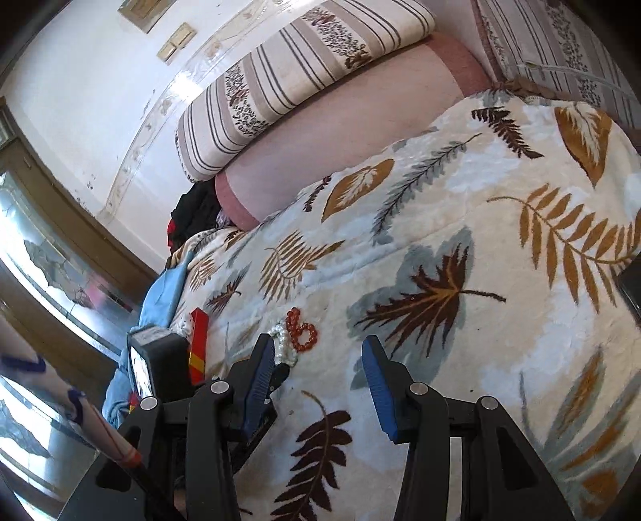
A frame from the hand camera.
Prompt: Find the distance between point (248,189) and the camera. (Unit: inches) Just the number.
Response: 24.0

Prompt: distance camera point (456,168)
(Unit: inches) Just the number.
Response: 10.3

Prompt: depth of point (488,323)
(Unit: inches) Just the number.
Response: 5.8

Prompt: Checking: how far is point (116,233) from my camera right now? (Unit: inches) Just the number.
Response: 42.0

Prompt: Give me the difference in range between point (246,122) and point (395,154), the first being farther. (Unit: inches) Just the number.
Response: 2.5

Prompt: depth from camera for point (391,116)
(Unit: inches) Just the number.
Response: 16.8

Prompt: Kindly provide the distance between point (116,233) and point (395,154). (Unit: inches) Just the number.
Response: 58.1

